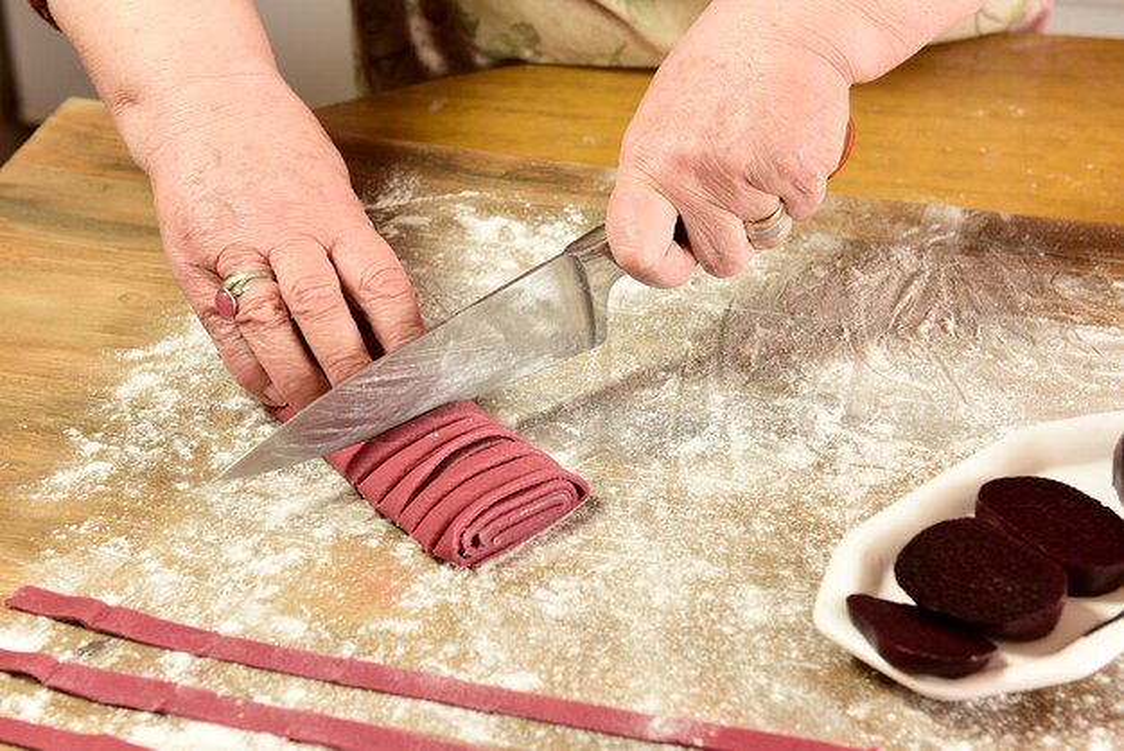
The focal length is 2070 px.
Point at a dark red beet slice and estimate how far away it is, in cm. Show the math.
Position in the image: (983, 579)
Endpoints: (902, 550), (1060, 608)
Apparent size = √((1060 − 902)² + (608 − 550)²) = 168 px
Physical size ≈ 6.7 cm
Depth = focal length × physical size ÷ apparent size = 2070 × 6.7 ÷ 168 = 82.6 cm
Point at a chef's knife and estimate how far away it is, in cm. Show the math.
Position in the image: (462, 356)
Endpoints: (225, 475), (850, 146)
Apparent size = √((850 − 225)² + (475 − 146)²) = 706 px
Physical size ≈ 31.9 cm
Depth = focal length × physical size ÷ apparent size = 2070 × 31.9 ÷ 706 = 93.5 cm
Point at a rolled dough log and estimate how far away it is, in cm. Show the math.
Position in the image: (460, 482)
Endpoints: (281, 417), (575, 507)
Apparent size = √((575 − 281)² + (507 − 417)²) = 307 px
Physical size ≈ 13.4 cm
Depth = focal length × physical size ÷ apparent size = 2070 × 13.4 ÷ 307 = 90.4 cm
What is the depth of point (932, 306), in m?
1.046
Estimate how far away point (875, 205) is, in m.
1.117
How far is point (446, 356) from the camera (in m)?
0.928
